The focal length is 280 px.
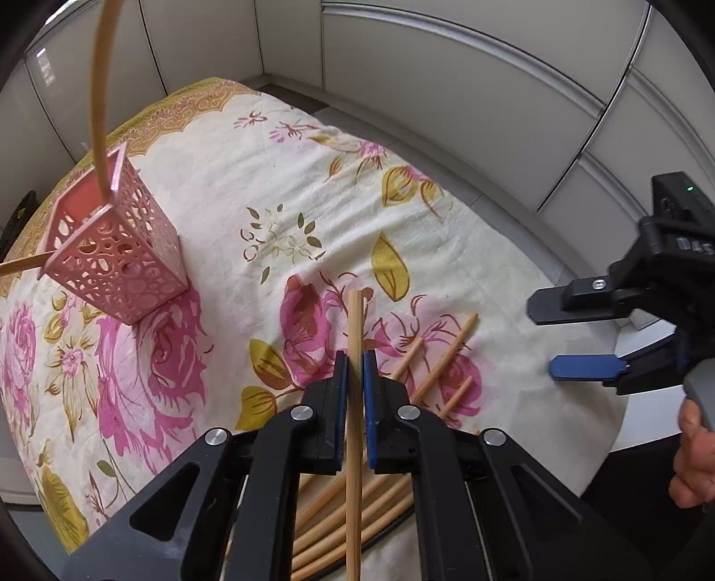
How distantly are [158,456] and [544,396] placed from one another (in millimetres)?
269

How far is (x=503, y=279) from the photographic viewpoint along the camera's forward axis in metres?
0.185

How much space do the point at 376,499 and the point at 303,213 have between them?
0.204 m

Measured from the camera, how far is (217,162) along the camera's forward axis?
236mm

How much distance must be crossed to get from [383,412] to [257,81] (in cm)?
125.7

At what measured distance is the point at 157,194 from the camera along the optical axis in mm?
219

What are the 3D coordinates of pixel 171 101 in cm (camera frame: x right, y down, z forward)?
(-31.2, -32.1, 29.8)

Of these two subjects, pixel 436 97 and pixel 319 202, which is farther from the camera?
pixel 436 97

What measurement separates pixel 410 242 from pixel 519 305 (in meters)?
0.093

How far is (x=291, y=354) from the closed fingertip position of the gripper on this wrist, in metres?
0.051

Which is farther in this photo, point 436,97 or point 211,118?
point 436,97

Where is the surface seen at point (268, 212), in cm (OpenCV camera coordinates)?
(-7.2, -6.4, 20.8)

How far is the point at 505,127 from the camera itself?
16.95 inches

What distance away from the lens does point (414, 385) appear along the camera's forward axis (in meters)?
0.156

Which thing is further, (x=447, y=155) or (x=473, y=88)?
(x=447, y=155)

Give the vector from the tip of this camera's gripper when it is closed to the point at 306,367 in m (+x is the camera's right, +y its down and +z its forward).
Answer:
(-0.030, 0.010, 0.028)

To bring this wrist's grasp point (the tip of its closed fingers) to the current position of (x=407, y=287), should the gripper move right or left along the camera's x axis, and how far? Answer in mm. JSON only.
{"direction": "right", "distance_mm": 34}

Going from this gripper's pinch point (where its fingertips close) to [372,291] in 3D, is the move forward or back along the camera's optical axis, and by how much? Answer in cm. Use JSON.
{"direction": "forward", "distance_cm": 5.0}

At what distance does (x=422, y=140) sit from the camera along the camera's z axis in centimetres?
64.8

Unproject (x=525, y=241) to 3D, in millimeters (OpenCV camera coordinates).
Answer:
(426, -130, 598)

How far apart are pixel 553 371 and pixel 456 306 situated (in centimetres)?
8.8

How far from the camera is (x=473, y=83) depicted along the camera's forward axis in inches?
15.91

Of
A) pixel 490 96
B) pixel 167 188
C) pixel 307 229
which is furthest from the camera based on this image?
pixel 490 96

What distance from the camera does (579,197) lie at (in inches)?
15.70

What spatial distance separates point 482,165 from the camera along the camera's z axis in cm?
54.9

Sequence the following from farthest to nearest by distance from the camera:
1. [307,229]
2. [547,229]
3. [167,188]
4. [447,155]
1. [447,155]
2. [547,229]
3. [167,188]
4. [307,229]

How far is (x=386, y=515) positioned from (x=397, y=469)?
3.60 inches
